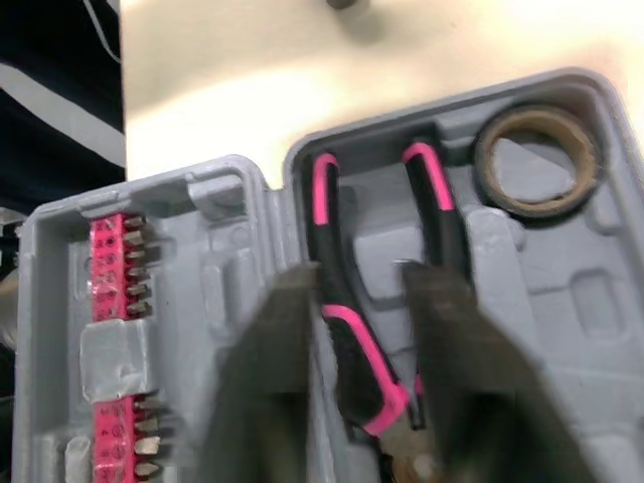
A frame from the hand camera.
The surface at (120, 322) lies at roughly 6 inches from the camera.
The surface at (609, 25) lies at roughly 6 inches from the camera.
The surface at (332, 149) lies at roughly 6 inches from the camera.
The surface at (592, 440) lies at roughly 5 inches from the camera.
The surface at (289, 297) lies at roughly 3 inches from the camera.
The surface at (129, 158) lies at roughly 8 inches from the camera.
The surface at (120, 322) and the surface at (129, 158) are 3 inches apart.
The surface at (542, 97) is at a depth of 6 inches.
